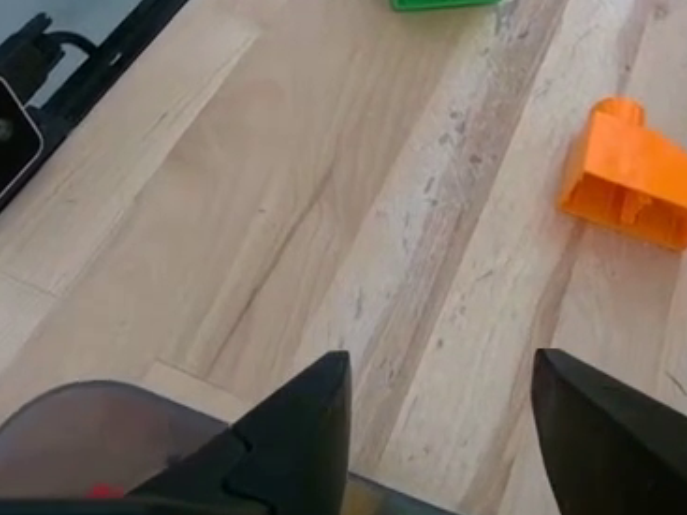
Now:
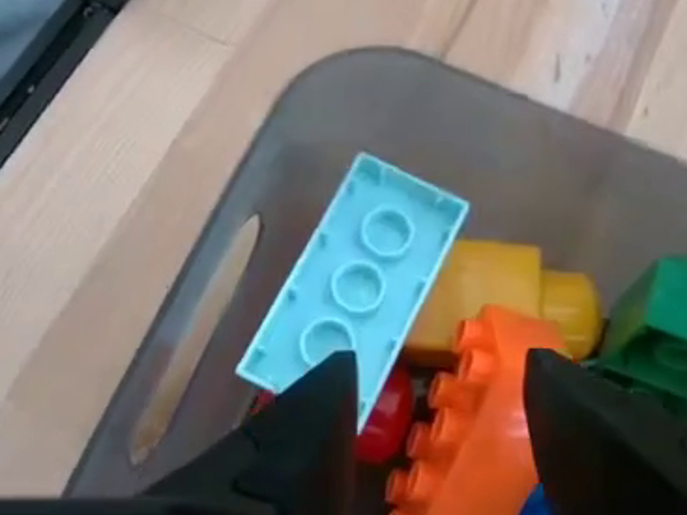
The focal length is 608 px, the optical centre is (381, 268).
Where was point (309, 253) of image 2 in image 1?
out of view
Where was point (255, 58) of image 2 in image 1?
[77, 307]
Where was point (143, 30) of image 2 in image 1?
out of view
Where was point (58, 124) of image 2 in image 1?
out of view
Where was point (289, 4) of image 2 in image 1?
[115, 252]
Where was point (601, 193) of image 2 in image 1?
hidden
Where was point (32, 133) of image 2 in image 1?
out of view
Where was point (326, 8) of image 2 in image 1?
[150, 255]
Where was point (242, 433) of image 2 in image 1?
on the gripper
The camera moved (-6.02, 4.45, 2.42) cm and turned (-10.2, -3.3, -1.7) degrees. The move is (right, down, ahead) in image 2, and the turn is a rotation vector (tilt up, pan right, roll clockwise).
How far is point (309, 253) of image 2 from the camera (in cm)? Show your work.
Same point in image 1: out of view, so can't triangulate
Estimated depth: about 14.7 cm
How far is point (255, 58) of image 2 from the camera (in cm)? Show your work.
Same point in image 1: (77, 307)
Lens distortion: small
Corrected for the turn = (77, 307) rotated by (10.2, 3.3, 1.7) degrees = (119, 190)
Shift in x = 119 - 255 = -136 px
Pixels from centre = 119 - 381 = -262 px
Depth = (focal length * move right - pixels from centre * move ahead) / shift = (608 * (-6.02) - (-262) * 2.42) / (-136) = (-3660.16 - (-634.04)) / (-136) = -3026.12 / (-136) = 22.3 cm
